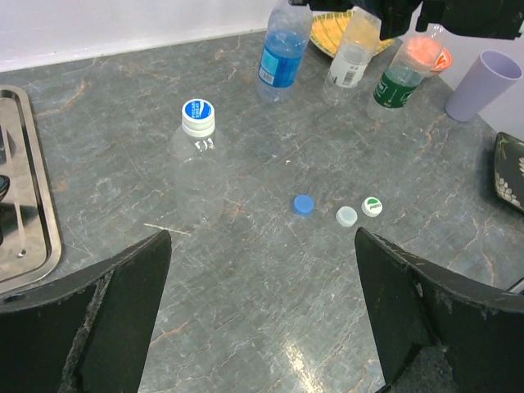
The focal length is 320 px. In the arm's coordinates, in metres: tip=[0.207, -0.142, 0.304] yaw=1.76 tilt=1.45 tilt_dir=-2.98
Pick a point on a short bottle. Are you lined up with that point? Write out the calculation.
Short bottle: at (196, 160)
Where the gripper would land if lowered vertically: (224, 339)
Offset right in the image ≈ -0.047 m
Offset up in the image ≈ 0.146 m
Image right, in the arm's axes = (cos(yaw), sin(yaw)) = (cos(1.76), sin(1.76)) = (-0.188, 0.982)
Image up, in the arm's axes = (-sin(yaw), cos(yaw)) = (-0.982, -0.188)
Move = offset right × image right + offset up × image up = -0.047 × (-0.188, 0.982) + 0.146 × (-0.982, -0.188) = (-0.135, -0.074) m
New position = tip + move = (0.207, -0.142) + (-0.135, -0.074) = (0.072, -0.216) m
Distance to move = √((-0.135)² + (-0.074)²) = 0.154 m
Lined up (within 0.02 m)? 0.154 ≥ 0.02, so no
